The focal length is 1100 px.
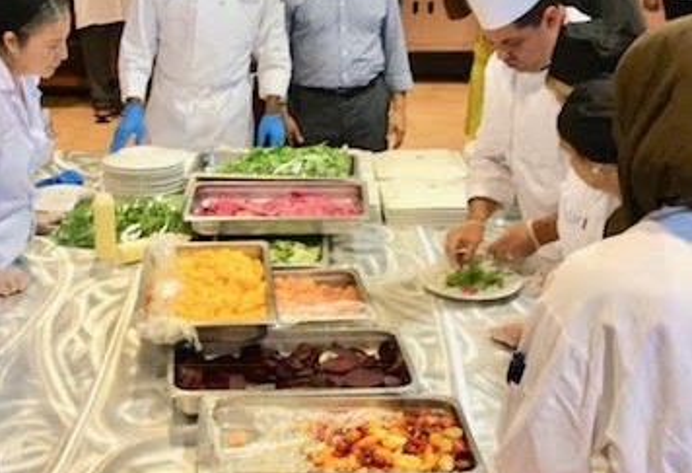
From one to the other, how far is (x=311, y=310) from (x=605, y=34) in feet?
2.72

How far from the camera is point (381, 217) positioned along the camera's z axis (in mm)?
2862

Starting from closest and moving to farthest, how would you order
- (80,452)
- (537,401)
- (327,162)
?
(537,401) < (80,452) < (327,162)

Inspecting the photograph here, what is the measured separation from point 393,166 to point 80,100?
4550 mm

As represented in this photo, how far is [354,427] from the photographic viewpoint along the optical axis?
1.81 metres

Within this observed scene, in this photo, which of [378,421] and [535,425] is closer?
[535,425]

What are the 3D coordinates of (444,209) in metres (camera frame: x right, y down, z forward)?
(0.25, -0.07, 2.81)

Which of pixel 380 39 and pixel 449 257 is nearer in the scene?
pixel 449 257

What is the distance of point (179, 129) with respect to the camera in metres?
3.89

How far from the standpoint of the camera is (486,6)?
2487 millimetres

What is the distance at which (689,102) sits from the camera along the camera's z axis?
1.21 metres

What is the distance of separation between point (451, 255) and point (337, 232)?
314mm

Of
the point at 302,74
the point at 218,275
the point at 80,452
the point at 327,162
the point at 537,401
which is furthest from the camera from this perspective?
the point at 302,74

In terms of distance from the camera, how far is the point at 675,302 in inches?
48.7

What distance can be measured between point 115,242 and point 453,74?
5.55 m

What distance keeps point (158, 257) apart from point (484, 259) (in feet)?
2.41

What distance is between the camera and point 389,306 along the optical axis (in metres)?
2.35

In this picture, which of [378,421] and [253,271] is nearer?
[378,421]

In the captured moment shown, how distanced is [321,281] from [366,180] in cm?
66

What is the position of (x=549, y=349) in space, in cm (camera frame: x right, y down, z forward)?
(24, 13, 131)

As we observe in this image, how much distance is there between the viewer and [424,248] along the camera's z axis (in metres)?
2.68

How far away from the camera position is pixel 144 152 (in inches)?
120

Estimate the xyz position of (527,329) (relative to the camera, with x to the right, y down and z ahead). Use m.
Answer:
(0.22, 0.11, 1.39)
